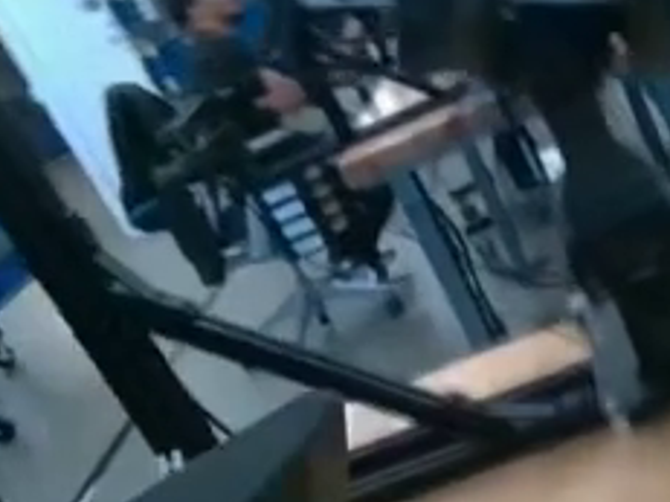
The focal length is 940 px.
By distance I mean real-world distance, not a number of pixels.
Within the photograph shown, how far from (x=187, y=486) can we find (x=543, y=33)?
29.7 centimetres

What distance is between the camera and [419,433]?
737mm

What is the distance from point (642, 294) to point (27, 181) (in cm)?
41.7

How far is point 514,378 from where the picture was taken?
2.476 ft

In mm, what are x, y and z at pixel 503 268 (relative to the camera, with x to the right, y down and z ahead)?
(460, 46, 2513)

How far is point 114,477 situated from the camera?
3.19 metres

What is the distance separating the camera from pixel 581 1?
1.077 ft

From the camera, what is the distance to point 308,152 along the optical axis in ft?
6.83

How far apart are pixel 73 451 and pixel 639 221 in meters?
3.25

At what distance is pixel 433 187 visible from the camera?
77.26 inches

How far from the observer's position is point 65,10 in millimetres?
4957

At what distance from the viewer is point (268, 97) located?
2251 mm

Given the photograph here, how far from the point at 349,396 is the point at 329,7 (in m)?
0.39

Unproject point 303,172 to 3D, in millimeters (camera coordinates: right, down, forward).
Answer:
(-58, -166, 2040)

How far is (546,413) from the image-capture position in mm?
661

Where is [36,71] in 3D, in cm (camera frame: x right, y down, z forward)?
(-143.3, -88.5, 497.8)
